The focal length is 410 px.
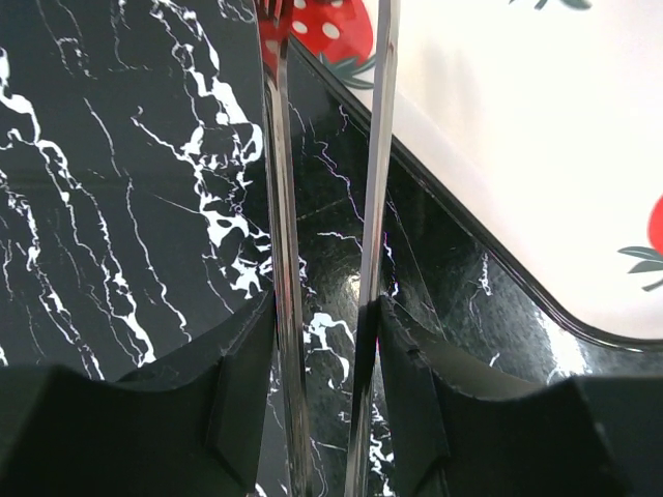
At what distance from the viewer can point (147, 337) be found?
273 mm

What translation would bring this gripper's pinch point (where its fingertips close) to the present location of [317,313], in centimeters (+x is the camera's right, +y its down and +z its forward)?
(-0.7, 1.5, 8.0)

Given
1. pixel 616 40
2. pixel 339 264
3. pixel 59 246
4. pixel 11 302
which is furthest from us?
pixel 11 302

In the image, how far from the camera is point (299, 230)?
0.224 metres

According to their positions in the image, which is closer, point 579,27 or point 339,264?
point 579,27

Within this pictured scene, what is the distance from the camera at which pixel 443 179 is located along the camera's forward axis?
0.598 ft

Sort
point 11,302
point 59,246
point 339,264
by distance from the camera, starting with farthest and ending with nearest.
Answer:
point 11,302 > point 59,246 > point 339,264

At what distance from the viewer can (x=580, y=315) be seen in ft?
0.569

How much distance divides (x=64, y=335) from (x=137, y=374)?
0.916ft

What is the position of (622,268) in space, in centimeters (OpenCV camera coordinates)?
(12.5, 0.7, 17.3)

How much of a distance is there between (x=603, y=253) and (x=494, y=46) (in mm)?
102

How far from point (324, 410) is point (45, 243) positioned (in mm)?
232

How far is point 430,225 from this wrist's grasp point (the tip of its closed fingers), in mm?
80

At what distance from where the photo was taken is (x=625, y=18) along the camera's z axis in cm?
16.0

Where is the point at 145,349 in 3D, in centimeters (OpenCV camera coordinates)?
(-12.8, 6.7, 27.5)

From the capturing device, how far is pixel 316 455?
0.246 m

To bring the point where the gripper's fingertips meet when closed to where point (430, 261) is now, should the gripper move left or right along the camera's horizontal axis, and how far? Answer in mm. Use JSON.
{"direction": "right", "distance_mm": 51}

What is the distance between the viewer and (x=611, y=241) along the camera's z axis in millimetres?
173

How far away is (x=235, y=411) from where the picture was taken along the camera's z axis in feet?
0.285

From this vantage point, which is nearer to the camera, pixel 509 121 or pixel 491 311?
pixel 509 121

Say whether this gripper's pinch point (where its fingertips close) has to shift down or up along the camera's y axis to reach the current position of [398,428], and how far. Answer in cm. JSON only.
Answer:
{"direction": "down", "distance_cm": 2.9}

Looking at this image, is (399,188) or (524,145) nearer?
(524,145)

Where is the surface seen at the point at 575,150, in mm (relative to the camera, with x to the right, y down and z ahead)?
(105, -44, 172)

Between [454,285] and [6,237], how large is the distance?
1.058ft

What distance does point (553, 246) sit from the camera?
0.177m

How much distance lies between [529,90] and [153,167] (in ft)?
0.690

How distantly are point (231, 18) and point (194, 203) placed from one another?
105mm
